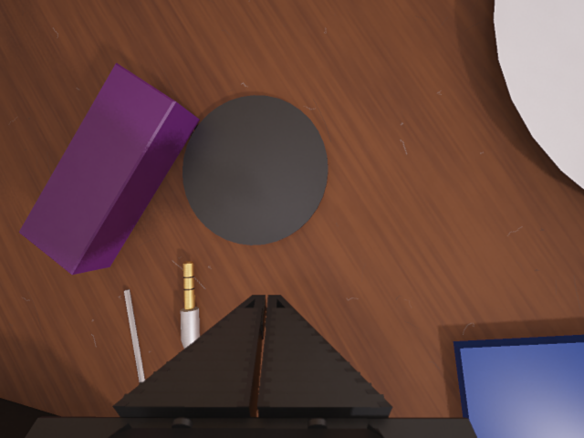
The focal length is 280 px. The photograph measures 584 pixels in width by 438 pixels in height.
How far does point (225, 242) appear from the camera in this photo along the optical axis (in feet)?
0.597

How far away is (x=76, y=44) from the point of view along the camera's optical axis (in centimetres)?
19.9

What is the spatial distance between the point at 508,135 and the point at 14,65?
1.093 ft

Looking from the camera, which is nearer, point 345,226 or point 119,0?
point 345,226

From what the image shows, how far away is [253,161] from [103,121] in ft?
0.285

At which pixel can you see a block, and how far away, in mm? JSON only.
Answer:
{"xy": [109, 173], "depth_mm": 161}

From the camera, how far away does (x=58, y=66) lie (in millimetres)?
201

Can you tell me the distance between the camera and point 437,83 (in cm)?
16.4

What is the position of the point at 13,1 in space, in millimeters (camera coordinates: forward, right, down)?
(207, -203, -159)

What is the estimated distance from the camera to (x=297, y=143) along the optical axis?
17.1 centimetres

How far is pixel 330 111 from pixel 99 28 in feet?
0.563

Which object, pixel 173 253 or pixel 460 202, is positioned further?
pixel 173 253

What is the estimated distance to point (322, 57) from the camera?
0.173 meters

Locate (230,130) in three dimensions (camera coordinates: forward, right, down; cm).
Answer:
(17.8, -3.9, -5.5)

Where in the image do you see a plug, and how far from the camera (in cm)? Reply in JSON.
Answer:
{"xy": [190, 309], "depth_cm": 17.7}

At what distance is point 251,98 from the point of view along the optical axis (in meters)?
0.176

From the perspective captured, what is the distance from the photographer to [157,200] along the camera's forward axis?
0.189m

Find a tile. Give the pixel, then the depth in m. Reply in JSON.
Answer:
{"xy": [523, 386], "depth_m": 0.148}

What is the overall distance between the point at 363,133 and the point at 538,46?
95 mm

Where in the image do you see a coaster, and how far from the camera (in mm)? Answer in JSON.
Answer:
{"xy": [255, 170], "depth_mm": 175}
